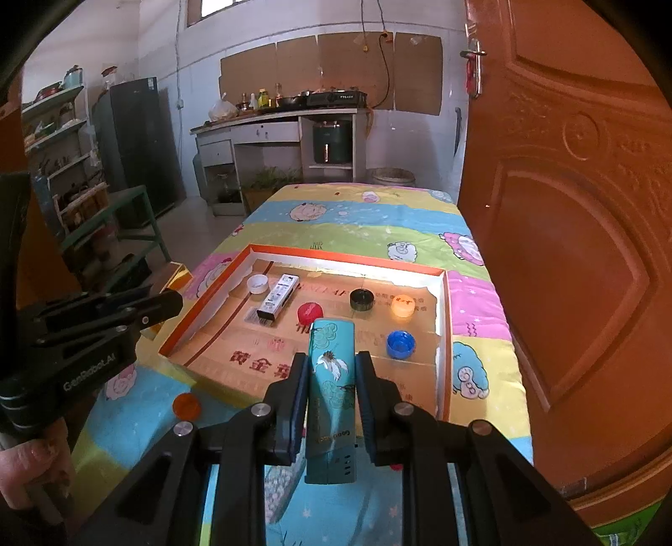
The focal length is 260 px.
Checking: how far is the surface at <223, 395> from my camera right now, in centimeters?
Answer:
22.8 centimeters
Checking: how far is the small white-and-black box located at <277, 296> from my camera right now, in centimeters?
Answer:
32.7 centimeters
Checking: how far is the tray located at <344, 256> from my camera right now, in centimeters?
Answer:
36.1 centimeters
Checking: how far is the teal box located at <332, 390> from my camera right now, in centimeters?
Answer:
11.0 centimeters
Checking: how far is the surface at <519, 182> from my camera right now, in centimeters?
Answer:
43.7 centimeters
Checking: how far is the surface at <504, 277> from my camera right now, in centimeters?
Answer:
56.1 centimeters
